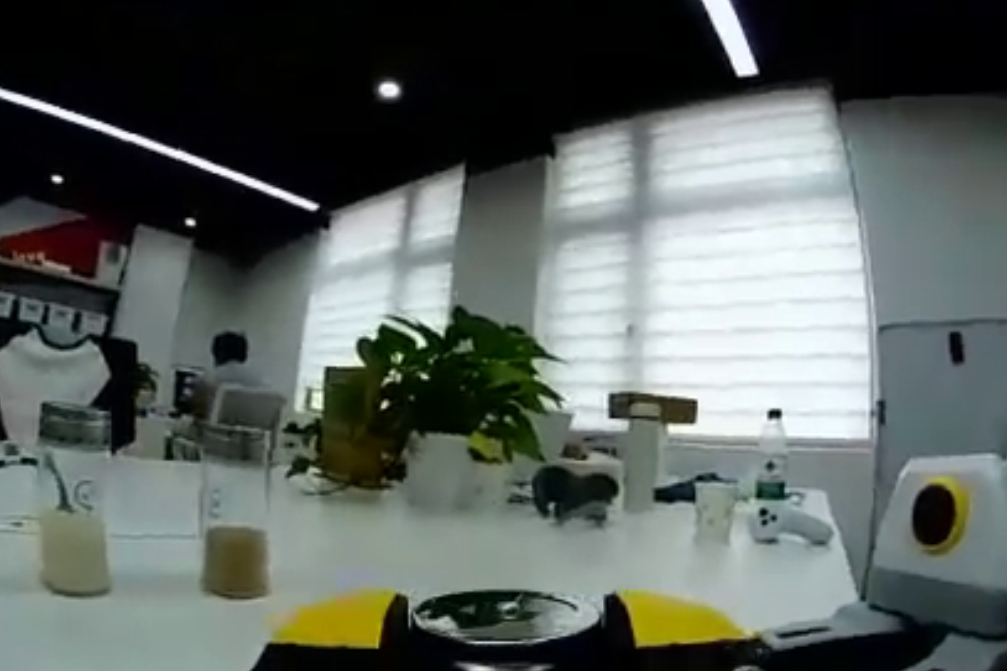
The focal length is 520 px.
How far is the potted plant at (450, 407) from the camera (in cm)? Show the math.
Actual span ≈ 32.5 cm
Endpoints: (373, 421), (553, 389)
Apparent span = √((553 - 373)² + (421 - 389)²) = 183 px
Distance from the camera = focal length × actual span / apparent span = 520 × 32.5 / 183 = 92.3 cm
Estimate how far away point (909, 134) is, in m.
1.688
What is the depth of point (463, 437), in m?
0.887
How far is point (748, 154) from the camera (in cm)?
224.5
